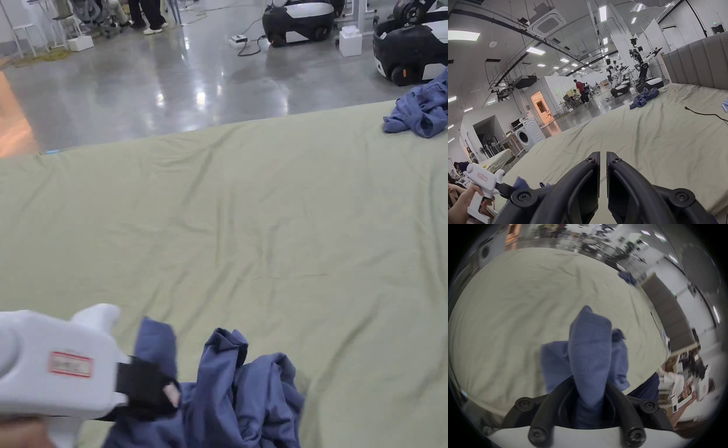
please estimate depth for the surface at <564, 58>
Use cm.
784 centimetres

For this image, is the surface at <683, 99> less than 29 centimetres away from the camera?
No

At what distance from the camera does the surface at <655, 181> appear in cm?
24 centimetres

